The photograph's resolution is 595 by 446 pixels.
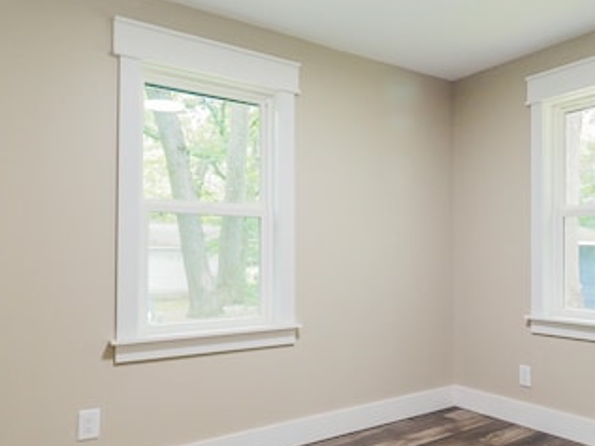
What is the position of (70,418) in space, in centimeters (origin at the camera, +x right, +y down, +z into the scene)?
(-99, 89, 259)

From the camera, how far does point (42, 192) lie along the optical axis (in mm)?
2642

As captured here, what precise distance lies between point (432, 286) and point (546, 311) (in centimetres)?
85

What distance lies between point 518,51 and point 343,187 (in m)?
1.38

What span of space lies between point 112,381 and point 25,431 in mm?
382

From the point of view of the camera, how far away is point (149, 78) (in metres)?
3.01

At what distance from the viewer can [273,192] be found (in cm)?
324

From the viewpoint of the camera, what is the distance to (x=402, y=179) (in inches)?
144

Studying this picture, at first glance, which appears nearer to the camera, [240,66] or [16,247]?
[16,247]

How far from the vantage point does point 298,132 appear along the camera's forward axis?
3.30 m

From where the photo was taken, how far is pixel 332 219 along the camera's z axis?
3.37m

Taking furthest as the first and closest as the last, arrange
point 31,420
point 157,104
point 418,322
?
point 418,322 > point 157,104 > point 31,420

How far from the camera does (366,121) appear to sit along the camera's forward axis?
3548 millimetres

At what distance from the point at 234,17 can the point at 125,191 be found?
1.10 metres

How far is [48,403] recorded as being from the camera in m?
2.56

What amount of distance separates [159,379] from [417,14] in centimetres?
228

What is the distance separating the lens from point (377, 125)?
11.8 ft

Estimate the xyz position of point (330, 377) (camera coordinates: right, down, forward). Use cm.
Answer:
(21, 95, 327)

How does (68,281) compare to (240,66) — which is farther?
(240,66)

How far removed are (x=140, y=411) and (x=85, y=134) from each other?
1.31 meters

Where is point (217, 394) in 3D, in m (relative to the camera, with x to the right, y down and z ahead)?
(-0.40, 0.92, 2.92)

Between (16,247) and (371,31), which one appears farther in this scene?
(371,31)

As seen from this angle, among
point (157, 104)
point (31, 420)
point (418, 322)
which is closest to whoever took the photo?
point (31, 420)
